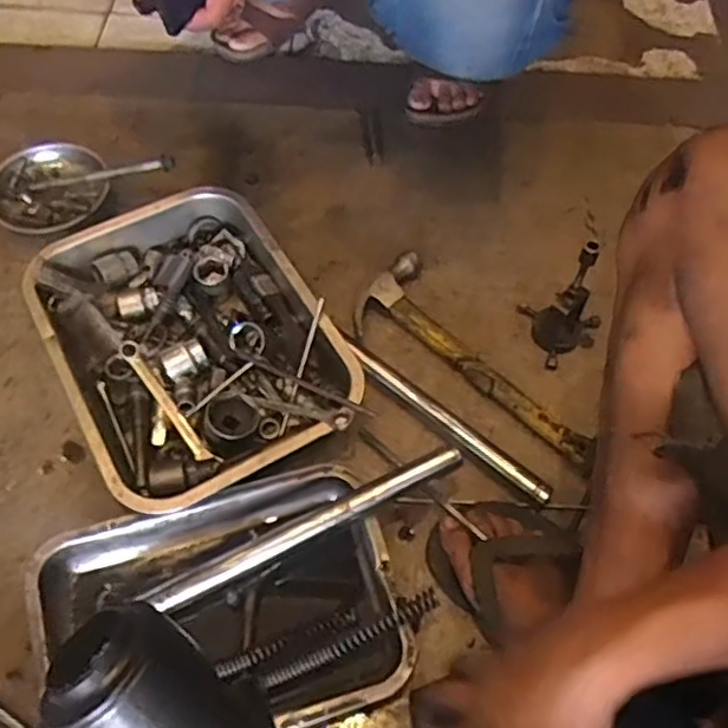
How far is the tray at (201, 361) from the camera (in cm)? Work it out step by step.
Edges: (121, 214), (250, 476)
Actual size across the line of sight ≈ 32.2 cm
Apparent size = √((250 - 121)² + (476 - 214)²) = 292 px
Focal length ≈ 720 px
Distance from the camera = focal length · actual size / apparent size = 720 · 32.2 / 292 = 79.4 cm
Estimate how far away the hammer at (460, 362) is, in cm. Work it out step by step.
Edges: (390, 267), (585, 474)
Actual size across the line of sight ≈ 31.9 cm
Apparent size = √((585 - 390)² + (474 - 267)²) = 284 px
Distance from the camera = focal length · actual size / apparent size = 720 · 31.9 / 284 = 80.9 cm
